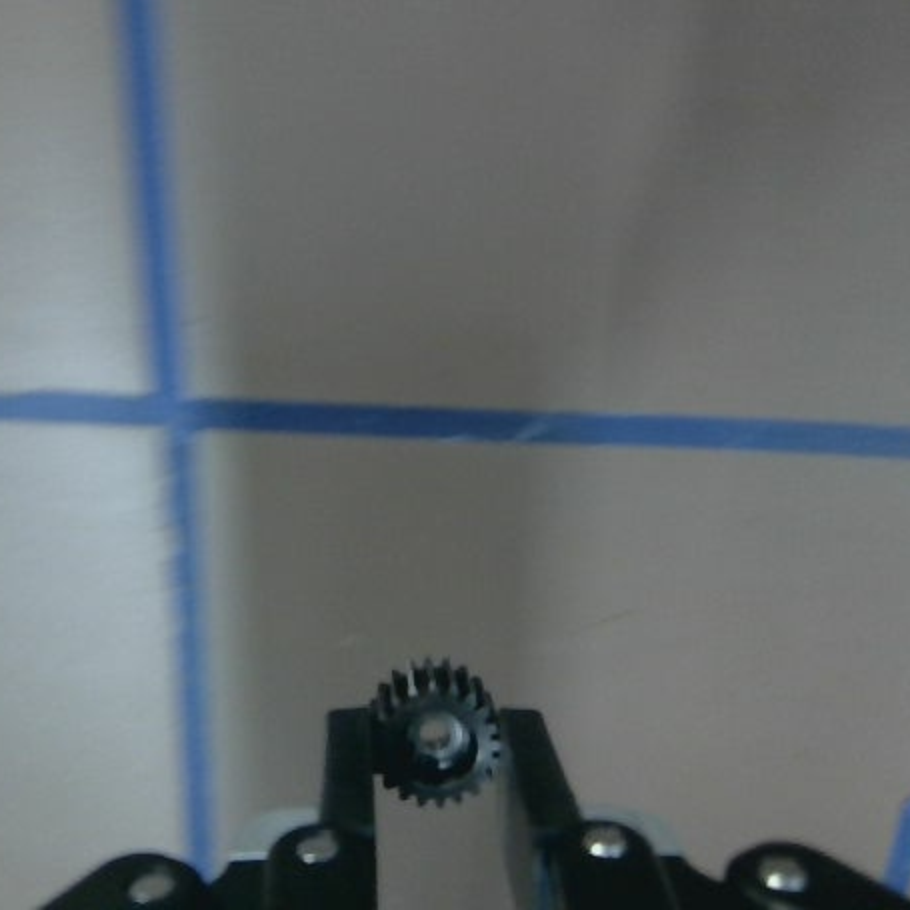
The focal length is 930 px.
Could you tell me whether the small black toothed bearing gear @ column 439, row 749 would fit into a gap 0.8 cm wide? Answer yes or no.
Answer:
No
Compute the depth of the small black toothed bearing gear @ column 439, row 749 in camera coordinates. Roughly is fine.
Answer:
Roughly 15 cm.
